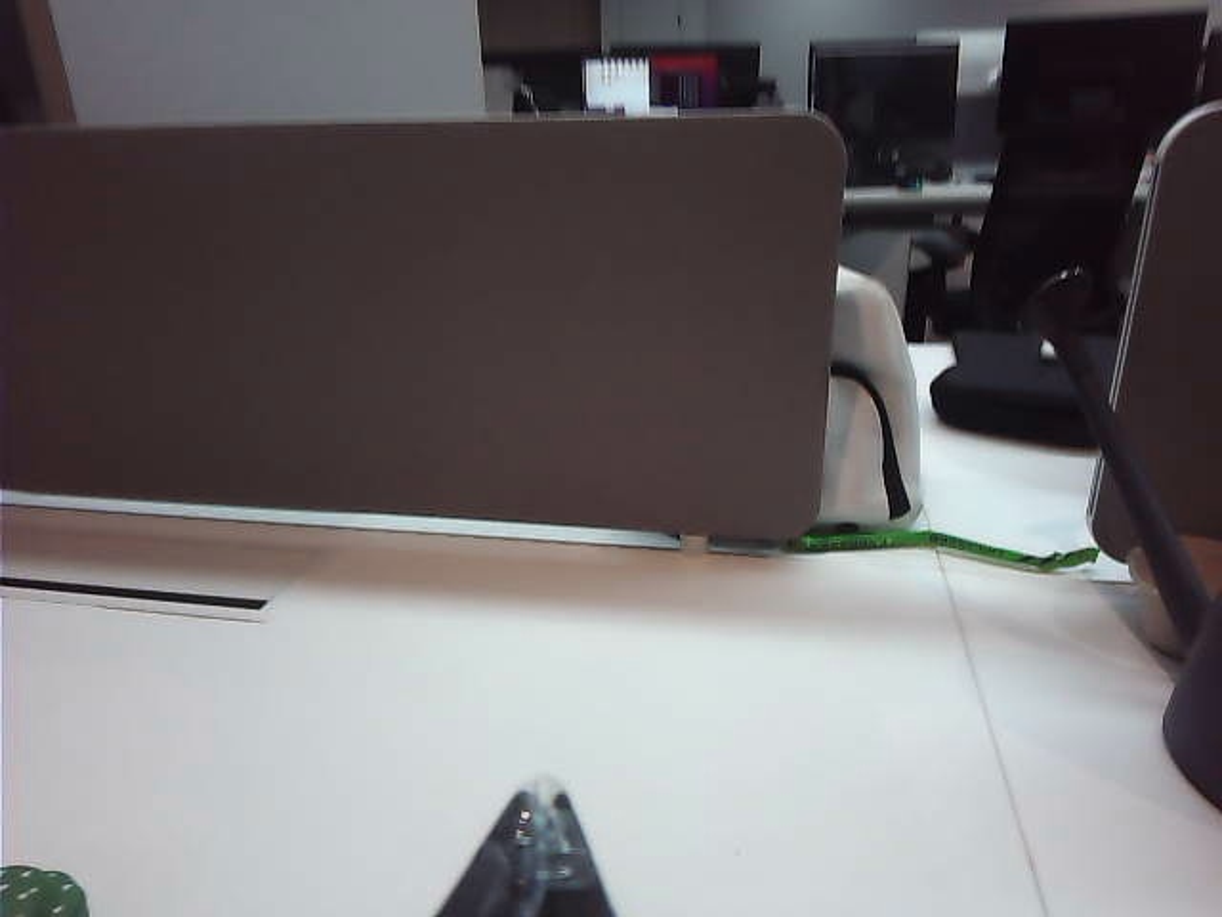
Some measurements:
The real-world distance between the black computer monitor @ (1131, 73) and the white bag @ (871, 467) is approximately 2938 millimeters.
